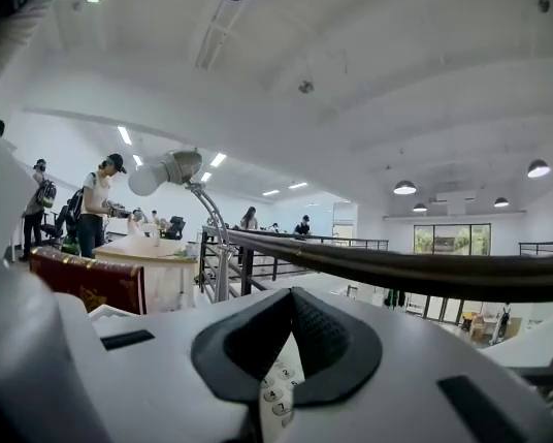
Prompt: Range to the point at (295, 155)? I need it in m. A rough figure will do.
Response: 3.16 meters or so.

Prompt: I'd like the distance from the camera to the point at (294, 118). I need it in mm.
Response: About 2981 millimeters from the camera.

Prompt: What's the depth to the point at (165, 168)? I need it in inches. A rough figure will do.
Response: Estimated at 9 inches.

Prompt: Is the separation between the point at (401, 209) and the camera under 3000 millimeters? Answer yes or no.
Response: no

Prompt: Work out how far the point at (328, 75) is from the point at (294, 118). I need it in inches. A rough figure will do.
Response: They're about 45 inches apart.

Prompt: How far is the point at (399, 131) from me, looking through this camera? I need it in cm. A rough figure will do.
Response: Somewhere near 283 centimeters.

